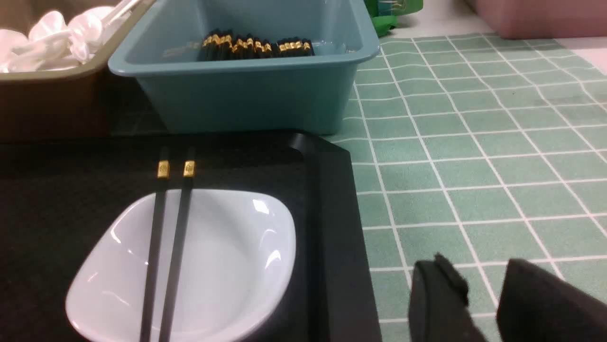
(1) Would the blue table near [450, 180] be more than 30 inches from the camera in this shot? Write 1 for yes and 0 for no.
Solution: 0
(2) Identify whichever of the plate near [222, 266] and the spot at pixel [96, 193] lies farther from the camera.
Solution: the spot at pixel [96, 193]
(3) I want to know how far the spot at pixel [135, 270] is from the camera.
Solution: 28.0 centimetres
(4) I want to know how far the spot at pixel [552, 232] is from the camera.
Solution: 31.7 centimetres
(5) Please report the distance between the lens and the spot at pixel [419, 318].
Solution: 8.7 centimetres
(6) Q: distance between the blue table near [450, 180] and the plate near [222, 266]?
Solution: 20.3 centimetres
